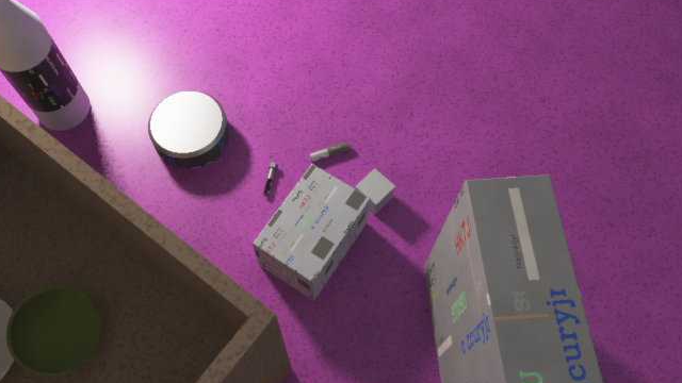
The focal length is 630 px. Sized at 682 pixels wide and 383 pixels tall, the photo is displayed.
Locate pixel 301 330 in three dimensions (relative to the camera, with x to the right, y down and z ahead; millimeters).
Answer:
(-39, 135, 613)

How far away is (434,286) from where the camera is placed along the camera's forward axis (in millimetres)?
596

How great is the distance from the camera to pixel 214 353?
599 mm

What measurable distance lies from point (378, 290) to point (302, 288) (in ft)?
0.256

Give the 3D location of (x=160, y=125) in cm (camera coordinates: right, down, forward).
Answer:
(-19.4, -7.1, 66.3)

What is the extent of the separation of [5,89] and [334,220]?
43.4cm

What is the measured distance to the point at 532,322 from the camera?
0.412m

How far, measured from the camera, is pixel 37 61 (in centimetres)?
59.3

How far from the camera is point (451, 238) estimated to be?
1.677 feet

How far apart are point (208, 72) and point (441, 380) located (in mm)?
427

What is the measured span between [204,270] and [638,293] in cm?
45.0

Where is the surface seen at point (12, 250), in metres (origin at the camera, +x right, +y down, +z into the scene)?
(-0.339, 0.061, 0.634)

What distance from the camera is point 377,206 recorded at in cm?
65.0

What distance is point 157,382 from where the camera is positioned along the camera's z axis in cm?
58.6

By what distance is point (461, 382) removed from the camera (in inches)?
20.14

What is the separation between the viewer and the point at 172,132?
0.659m
